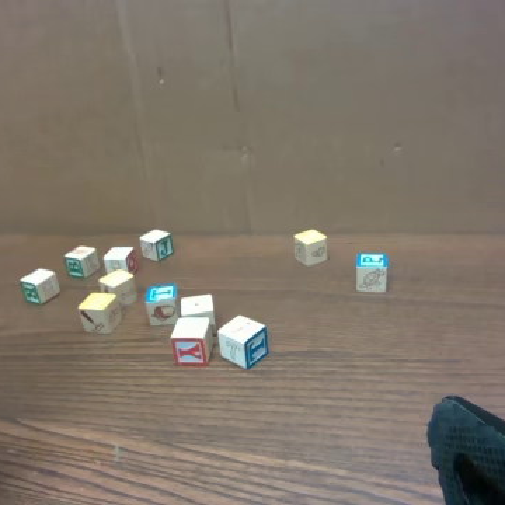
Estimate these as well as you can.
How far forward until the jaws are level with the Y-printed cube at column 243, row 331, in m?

0.252 m

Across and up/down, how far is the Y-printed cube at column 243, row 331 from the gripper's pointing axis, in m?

Right 0.024 m, down 0.152 m

